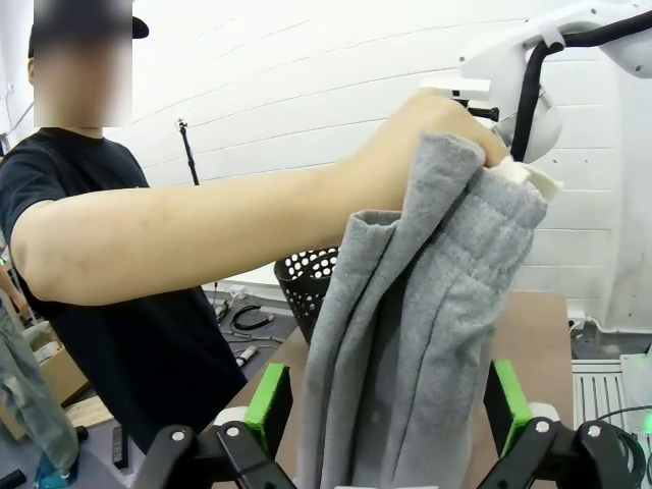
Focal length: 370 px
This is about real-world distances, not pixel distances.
Q: Distance, the spot at (137,126) to the spot at (296,264)?
A: 238.8 centimeters
Q: If I'm looking through this camera, how far away is the spot at (253,305)?
A: 269.6 centimeters
Q: Under 30 centimeters from the camera, the spot at (584,395)? Write 1 for yes and 0 for no.
A: 0
Q: Need depth of the spot at (617,109) from the camera.
A: 111.9 centimeters
Q: Which one is more distant from the lens: the spot at (296,264) or the spot at (137,126)?
A: the spot at (137,126)
Q: Guess how far the spot at (182,181) is from the lens.
A: 247.4 centimeters
Q: does the spot at (605,116) sit further than 60 centimeters away from the lens
Write 1 for yes and 0 for no.
A: 1
Q: Find the real distance, not the image one, between the spot at (605,116) and the spot at (182,181).
A: 257.7 centimeters
